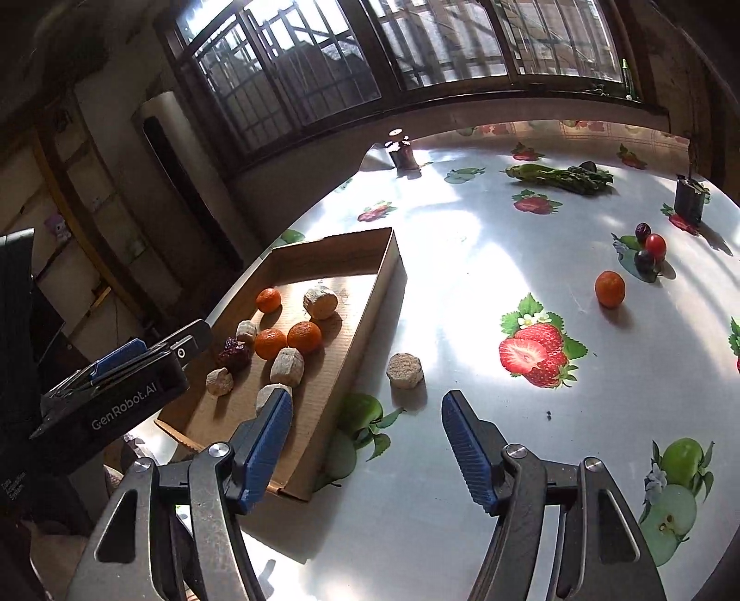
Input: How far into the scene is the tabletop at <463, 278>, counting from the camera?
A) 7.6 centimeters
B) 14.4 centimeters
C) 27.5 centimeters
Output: C
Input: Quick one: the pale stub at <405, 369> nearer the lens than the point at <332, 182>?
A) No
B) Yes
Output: B
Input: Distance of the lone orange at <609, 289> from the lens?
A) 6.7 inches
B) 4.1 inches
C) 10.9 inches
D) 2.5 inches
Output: A
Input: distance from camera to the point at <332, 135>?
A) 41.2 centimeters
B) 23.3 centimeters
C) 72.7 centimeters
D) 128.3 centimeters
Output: D
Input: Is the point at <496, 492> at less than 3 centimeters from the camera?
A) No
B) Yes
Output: A
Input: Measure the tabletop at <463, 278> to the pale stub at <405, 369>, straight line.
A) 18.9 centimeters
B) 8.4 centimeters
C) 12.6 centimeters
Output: C
